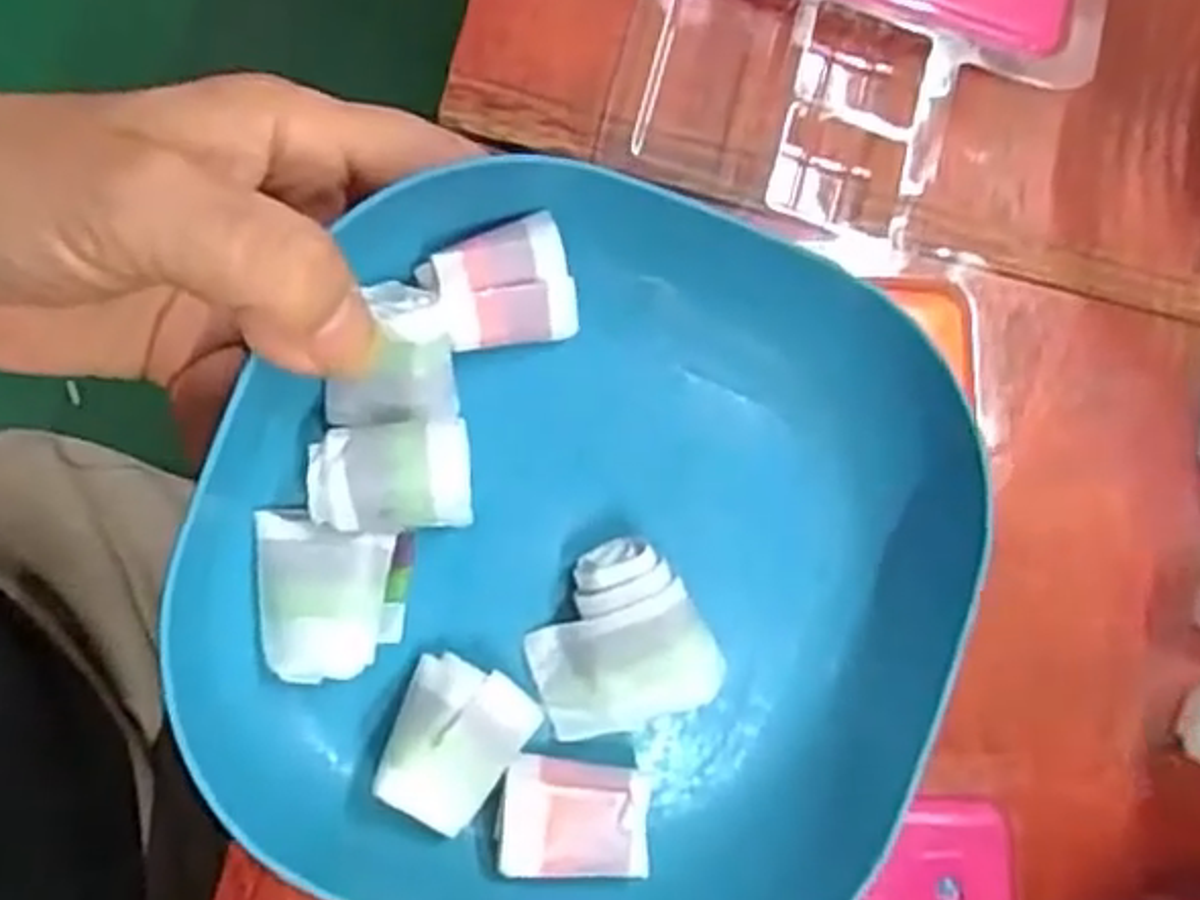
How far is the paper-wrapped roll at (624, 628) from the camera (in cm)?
23.5
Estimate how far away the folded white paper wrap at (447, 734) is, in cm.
23.1
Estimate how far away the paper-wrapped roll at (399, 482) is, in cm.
23.2
